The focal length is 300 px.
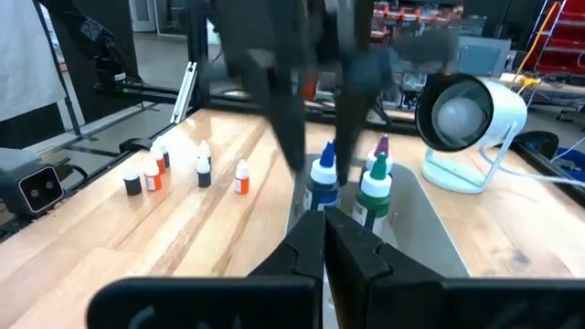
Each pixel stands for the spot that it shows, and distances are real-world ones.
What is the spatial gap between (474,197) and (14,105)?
2.454m

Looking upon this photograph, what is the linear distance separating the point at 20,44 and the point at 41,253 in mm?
2223

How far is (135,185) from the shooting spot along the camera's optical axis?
1.274 ft

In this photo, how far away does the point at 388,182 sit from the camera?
28.6 cm

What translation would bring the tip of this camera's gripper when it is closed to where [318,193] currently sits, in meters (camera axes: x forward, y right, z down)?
(0.191, 0.014, 0.009)

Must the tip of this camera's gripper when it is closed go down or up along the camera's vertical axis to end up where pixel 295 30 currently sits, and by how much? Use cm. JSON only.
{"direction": "up", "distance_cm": 8.5}

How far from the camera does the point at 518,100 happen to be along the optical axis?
434 millimetres

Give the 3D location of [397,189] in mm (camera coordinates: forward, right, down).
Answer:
(351, 122, 28)

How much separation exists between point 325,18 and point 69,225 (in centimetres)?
35.1

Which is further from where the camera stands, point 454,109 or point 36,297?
point 454,109

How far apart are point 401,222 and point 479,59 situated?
2.080m

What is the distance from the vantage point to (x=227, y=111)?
71.3 centimetres

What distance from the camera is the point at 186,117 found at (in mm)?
660

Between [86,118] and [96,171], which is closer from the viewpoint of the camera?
[96,171]

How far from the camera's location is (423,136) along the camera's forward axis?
17.67 inches

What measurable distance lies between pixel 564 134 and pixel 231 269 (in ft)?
12.928

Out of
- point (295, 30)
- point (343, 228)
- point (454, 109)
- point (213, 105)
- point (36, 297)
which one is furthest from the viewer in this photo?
point (213, 105)

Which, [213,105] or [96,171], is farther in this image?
[213,105]

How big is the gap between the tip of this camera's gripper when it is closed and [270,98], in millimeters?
124

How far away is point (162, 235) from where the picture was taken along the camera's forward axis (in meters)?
0.332

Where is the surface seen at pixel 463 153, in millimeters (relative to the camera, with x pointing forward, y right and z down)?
(605, 349, -24)

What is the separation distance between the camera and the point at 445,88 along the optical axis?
449mm

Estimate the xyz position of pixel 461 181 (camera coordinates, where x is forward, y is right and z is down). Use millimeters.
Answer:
(482, 274, 26)

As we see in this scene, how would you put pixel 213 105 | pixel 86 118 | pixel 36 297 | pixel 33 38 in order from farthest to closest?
pixel 86 118 → pixel 33 38 → pixel 213 105 → pixel 36 297

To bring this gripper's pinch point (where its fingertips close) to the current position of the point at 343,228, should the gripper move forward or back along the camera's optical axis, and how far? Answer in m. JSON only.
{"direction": "back", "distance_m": 0.027}

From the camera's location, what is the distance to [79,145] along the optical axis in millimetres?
2195

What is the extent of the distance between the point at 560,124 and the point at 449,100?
3.942 m
